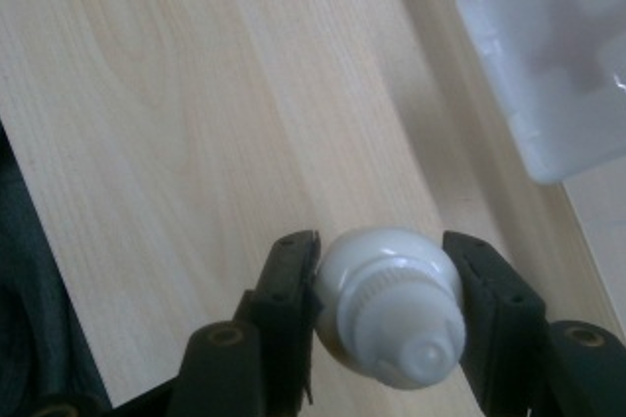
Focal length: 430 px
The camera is 18 cm above the tabletop.
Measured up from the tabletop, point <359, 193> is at 0 cm.
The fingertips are 7 cm off the tabletop.
